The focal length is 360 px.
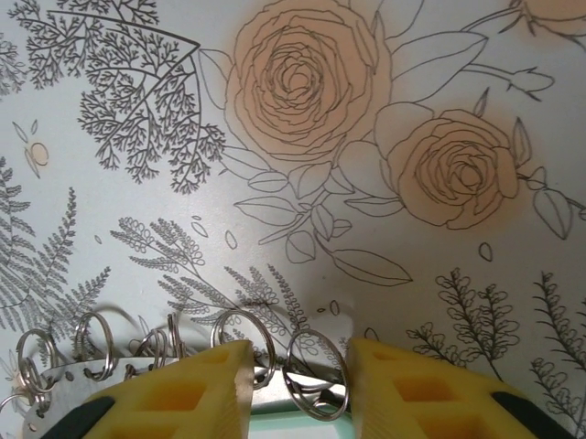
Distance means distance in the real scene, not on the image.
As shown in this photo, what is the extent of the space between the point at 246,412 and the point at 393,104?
79mm

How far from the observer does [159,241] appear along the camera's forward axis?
110 mm

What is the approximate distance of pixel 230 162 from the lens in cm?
9.7

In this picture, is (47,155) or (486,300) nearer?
(486,300)

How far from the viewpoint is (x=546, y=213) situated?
77 mm

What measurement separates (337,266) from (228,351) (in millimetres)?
34

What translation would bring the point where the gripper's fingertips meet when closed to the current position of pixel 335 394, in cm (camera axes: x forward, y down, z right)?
(1.1, 1.6, 1.1)

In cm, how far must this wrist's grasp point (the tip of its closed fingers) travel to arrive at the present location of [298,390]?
2.1

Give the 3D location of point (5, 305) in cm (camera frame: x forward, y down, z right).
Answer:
(14.0, 3.4, -11.5)

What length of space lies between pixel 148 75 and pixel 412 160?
0.242ft

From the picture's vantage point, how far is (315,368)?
105mm

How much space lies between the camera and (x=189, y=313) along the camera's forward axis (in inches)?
4.47

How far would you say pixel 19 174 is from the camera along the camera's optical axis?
0.396ft

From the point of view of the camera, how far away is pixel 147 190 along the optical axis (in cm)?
10.7

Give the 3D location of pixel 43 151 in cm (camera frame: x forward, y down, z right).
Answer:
(11.5, -2.2, -8.2)

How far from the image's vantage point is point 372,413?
0.065m

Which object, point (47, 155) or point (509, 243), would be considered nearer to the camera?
point (509, 243)

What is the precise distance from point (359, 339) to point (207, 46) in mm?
83

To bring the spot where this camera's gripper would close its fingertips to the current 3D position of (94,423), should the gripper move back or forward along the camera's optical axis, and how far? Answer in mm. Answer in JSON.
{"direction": "back", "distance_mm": 37}

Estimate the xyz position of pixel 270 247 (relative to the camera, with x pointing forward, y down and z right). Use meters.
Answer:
(0.099, 0.008, -0.007)

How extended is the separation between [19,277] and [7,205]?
0.092 feet

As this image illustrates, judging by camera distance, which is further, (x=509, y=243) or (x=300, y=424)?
(x=300, y=424)

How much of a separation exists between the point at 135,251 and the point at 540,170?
11.2cm

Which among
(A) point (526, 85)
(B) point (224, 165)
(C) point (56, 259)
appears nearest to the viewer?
(A) point (526, 85)

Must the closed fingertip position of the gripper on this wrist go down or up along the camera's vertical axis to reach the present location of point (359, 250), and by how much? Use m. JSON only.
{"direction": "up", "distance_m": 0.028}

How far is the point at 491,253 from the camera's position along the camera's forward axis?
3.26 inches

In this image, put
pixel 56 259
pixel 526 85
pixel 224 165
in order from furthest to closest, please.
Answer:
pixel 56 259 → pixel 224 165 → pixel 526 85
